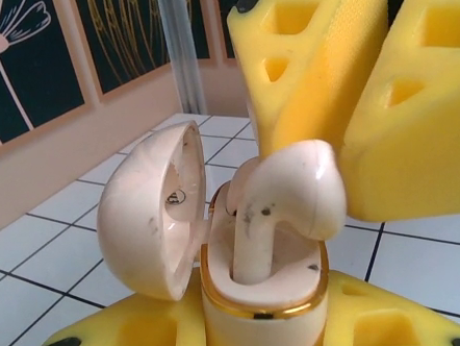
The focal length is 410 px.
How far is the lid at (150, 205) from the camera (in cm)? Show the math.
Physical size ~ 3.0 cm
Endpoints: (147, 138), (156, 297)
Apparent size = sqrt((156 - 147)**2 + (297 - 138)**2) = 159 px
Depth = focal length * physical size / apparent size = 410 * 3.0 / 159 = 7.7 cm
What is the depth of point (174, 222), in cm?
8.0
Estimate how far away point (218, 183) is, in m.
0.623
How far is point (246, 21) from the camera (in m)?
0.086
